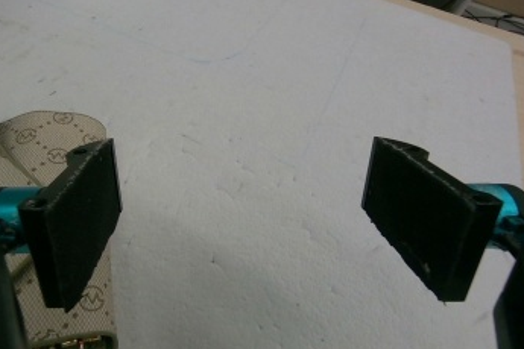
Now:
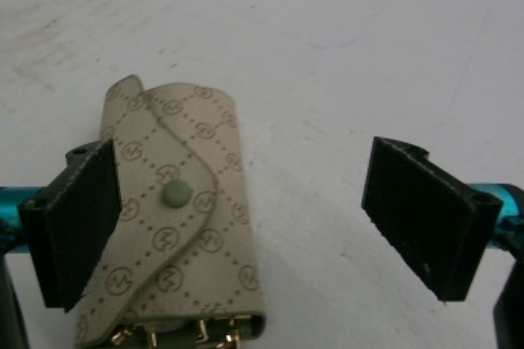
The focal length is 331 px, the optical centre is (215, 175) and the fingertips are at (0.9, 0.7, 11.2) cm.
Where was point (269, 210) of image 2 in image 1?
[140, 226]
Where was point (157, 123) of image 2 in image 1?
out of view
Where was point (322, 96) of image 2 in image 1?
[203, 108]
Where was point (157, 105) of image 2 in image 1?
[11, 135]
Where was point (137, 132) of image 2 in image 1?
out of view
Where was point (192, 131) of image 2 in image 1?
[43, 157]
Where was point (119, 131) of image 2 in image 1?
out of view
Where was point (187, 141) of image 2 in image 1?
[36, 169]
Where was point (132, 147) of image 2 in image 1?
out of view
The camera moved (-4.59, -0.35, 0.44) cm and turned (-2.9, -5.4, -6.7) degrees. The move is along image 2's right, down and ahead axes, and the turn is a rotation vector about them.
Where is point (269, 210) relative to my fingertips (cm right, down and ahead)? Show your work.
In image 1: (140, 226)
Lens distortion: small
Corrected for the turn = (140, 226) rotated by (2.9, 5.4, 6.7) degrees = (168, 201)
Shift in x = 168 - 269 = -101 px
Pixels from centre = 168 - 215 = -47 px
Depth = (focal length × move right - pixels from centre × move ahead) / shift = (331 × (-4.59) - (-47) × 0.44) / (-101) = (-1519.29 - (-20.68)) / (-101) = -1498.61 / (-101) = 14.8 cm
Right of the camera = (x - centre x) × depth / focal length = (269 - 215) × 14.8 / 331 = 2.4 cm
Down from the camera = (y - centre y) × depth / focal length = (210 - 175) × 14.8 / 331 = 1.6 cm
Offset = (right, down, depth) - fingertips = (2.4, 1.6, 14.8) - (0.9, 0.7, 11.2) = (1.5, 0.9, 3.6) cm
Is that point where the fingertips would close? no
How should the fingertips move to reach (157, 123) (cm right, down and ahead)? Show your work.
In image 1: out of view, so can't triangulate
Depth by eye ≈ 12.7 cm
Right of the camera = (x - centre x) × depth / focal length = (157 - 215) × 12.7 / 331 = -2.2 cm
Down from the camera = (y - centre y) × depth / focal length = (123 - 175) × 12.7 / 331 = -2.0 cm
Offset = (right, down, depth) - fingertips = (-2.2, -2.0, 12.7) - (0.9, 0.7, 11.2) = (-3.1, -2.7, 1.5) cm
Is that point where the fingertips would close? no
